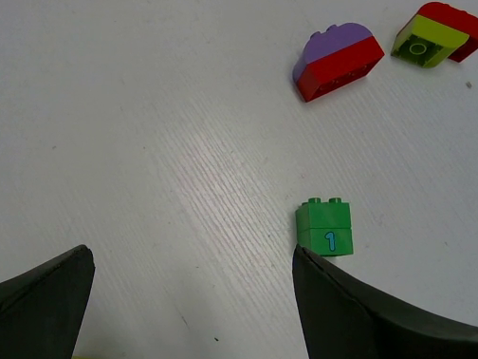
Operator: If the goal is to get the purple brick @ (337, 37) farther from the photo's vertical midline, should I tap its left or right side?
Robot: left
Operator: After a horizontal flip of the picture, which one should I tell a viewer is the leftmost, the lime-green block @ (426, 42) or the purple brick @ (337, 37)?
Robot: the lime-green block
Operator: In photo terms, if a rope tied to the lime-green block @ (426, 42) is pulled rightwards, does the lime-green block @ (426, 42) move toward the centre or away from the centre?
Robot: away from the centre
